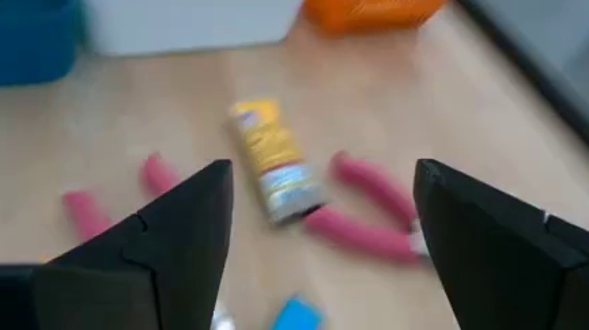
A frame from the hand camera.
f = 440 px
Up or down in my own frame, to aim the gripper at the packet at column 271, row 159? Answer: down
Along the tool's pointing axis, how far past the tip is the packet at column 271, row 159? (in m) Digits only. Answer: 0.174
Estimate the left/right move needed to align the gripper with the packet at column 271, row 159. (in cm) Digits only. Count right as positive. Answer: -1.8
